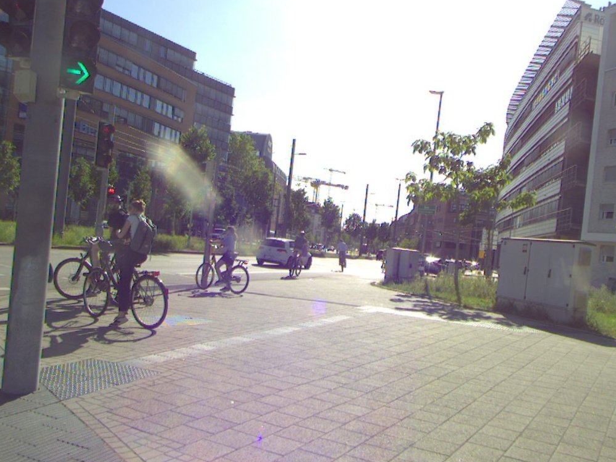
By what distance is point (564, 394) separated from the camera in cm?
661

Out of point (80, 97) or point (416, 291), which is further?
point (416, 291)

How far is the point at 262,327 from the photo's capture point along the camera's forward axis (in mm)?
9511

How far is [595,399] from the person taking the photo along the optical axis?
6.51 metres

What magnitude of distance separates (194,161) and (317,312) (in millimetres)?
22308

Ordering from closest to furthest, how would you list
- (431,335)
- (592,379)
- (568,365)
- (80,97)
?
1. (80,97)
2. (592,379)
3. (568,365)
4. (431,335)

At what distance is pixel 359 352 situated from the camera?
802 cm

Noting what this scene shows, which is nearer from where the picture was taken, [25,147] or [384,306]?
[25,147]

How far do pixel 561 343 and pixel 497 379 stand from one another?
4.67 meters

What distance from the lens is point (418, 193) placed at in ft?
76.7

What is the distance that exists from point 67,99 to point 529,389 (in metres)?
5.45

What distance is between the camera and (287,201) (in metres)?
53.1

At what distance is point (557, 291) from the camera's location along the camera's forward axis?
46.6 ft

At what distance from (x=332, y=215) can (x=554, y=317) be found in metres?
52.1

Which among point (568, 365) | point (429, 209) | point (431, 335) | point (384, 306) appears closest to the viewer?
point (568, 365)

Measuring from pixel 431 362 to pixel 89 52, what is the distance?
5.31 metres

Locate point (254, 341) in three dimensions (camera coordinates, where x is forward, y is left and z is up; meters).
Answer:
(8.03, 0.70, -1.42)

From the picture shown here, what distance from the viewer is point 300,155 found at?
53.3 m

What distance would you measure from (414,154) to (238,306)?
11.5 meters

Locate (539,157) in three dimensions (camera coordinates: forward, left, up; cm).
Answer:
(6337, -2419, 735)

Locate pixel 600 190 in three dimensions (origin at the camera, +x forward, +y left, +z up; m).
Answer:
(46.20, -22.34, 2.97)

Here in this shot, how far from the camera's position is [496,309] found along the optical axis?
16.0 meters

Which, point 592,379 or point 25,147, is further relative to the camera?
point 592,379
